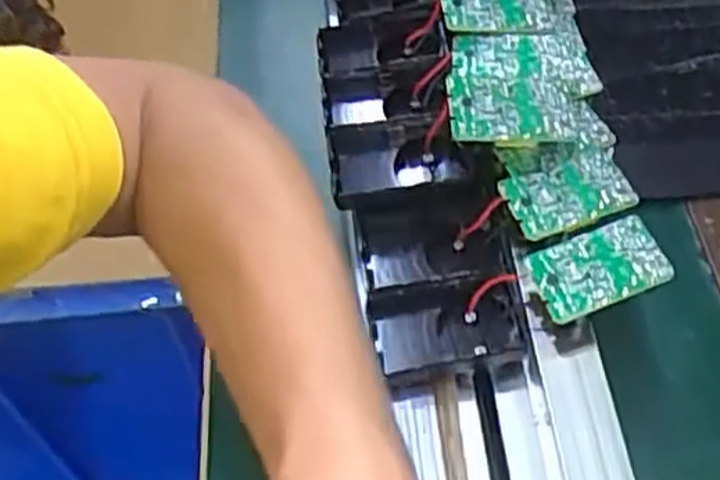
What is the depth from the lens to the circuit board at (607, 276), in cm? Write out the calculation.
Edge pixels: (528, 292), (654, 239)
Actual span across the line of sight ~ 6.5 cm
Span in the image = sqrt((654 - 528)**2 + (292 - 239)**2) = 137 px
Focal length ~ 870 px
Depth = focal length * actual span / span in the image = 870 * 6.5 / 137 = 41.3 cm
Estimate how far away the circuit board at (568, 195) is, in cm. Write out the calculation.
Edge pixels: (511, 213), (625, 177)
Actual span across the line of sight ~ 6.0 cm
Span in the image = sqrt((625 - 511)**2 + (213 - 177)**2) = 120 px
Depth = focal length * actual span / span in the image = 870 * 6.0 / 120 = 43.5 cm
